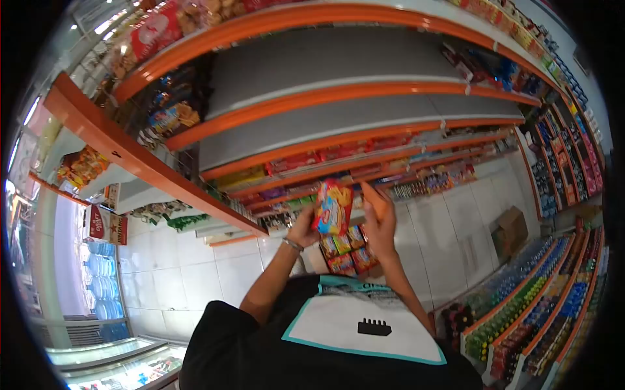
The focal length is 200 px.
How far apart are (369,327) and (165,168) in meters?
0.588

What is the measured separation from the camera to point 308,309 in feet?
0.924

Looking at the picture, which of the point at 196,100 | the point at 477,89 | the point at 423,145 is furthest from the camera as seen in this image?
the point at 423,145

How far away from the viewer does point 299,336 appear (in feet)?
0.713

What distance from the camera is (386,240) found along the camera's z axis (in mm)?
403

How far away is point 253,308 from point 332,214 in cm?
29.0

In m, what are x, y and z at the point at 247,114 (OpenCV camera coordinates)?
(-0.143, -0.188, 0.394)

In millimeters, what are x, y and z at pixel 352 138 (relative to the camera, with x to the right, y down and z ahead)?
(130, -204, 629)

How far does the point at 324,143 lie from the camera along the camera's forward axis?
0.623 metres

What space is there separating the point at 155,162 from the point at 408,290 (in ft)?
2.325

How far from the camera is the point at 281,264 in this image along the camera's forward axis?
47.5 centimetres

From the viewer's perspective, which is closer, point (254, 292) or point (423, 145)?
point (254, 292)

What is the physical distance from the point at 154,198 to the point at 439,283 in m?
1.898

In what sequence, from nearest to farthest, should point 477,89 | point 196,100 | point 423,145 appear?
point 196,100, point 477,89, point 423,145

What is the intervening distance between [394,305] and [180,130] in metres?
0.593

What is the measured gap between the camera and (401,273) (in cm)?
40.3

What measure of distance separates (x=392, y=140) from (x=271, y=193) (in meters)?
0.566

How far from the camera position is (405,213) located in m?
1.430

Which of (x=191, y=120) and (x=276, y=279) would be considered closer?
(x=191, y=120)

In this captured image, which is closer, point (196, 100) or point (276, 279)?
point (196, 100)

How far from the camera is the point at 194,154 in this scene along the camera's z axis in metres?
0.610

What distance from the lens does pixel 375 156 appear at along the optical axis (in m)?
0.779

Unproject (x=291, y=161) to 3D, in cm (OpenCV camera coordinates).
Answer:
(-7.0, -12.8, 65.9)
